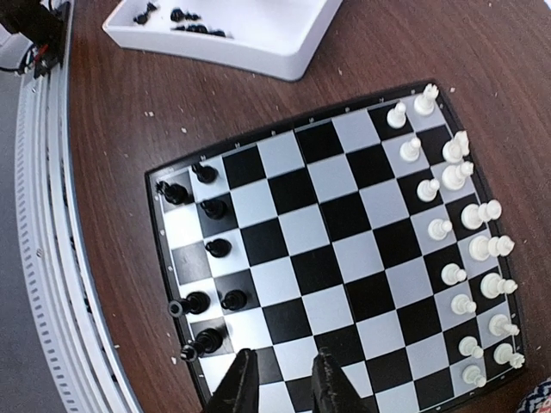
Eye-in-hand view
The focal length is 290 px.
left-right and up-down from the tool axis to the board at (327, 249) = 33 millimeters right, 29 millimeters down
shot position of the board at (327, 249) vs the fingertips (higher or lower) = higher
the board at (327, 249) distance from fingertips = 126 millimeters
